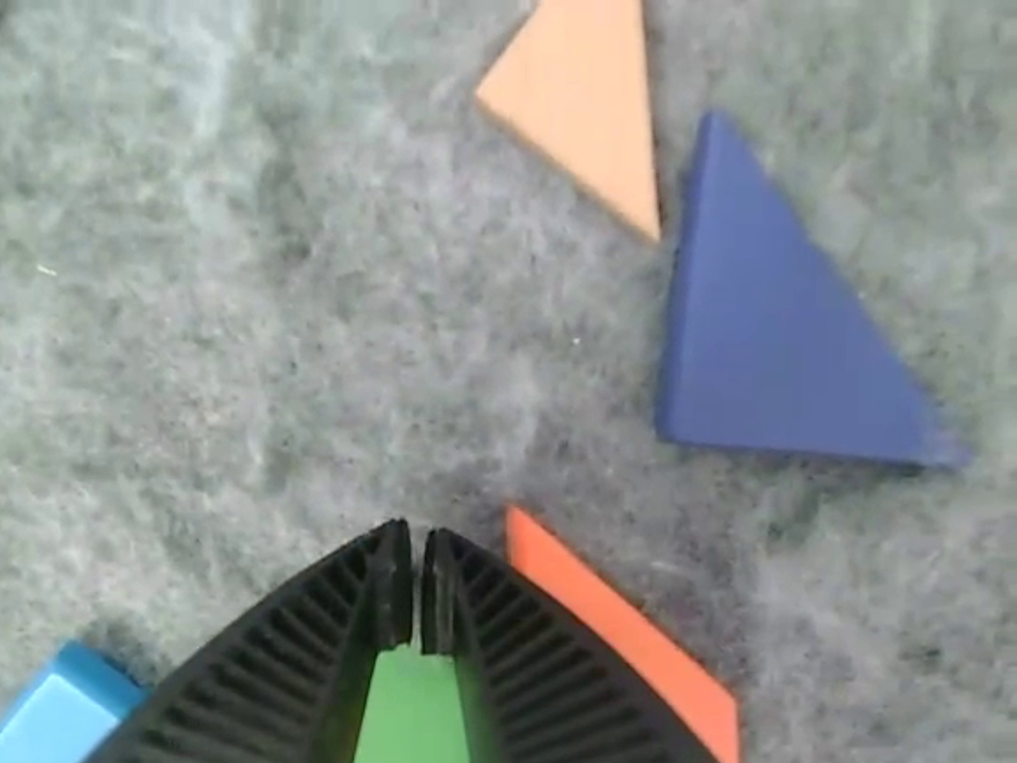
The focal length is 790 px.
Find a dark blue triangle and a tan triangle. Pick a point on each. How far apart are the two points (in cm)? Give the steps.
Dark blue triangle: at (771, 326), depth ≈ 11.9 cm
Tan triangle: at (580, 97), depth ≈ 11.3 cm
Difference in the image plane ≈ 4.3 cm
Depth difference = 11.9 - 11.3 = 0.6 cm
Straight-line distance = √(difference in the image plane² + depth difference²) = √(4.3² + 0.6²) = 4.3 cm
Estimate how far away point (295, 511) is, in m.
0.130
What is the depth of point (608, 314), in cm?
12.5
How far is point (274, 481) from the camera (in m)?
0.129
